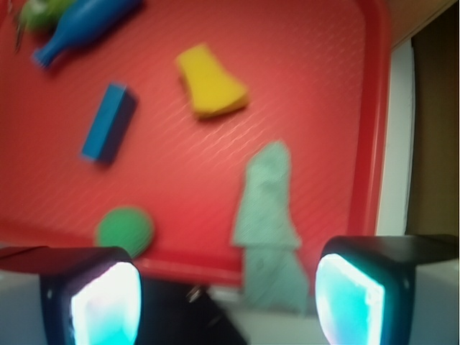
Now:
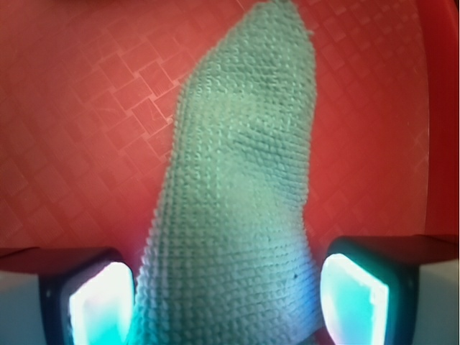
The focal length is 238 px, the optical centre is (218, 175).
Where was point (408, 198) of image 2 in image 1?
[329, 197]
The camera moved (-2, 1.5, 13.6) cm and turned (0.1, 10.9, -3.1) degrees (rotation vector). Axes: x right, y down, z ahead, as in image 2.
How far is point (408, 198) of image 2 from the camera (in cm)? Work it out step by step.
Same point in image 1: (329, 197)
Lens distortion: too large to triangulate
Estimated depth ≈ 9.1 cm
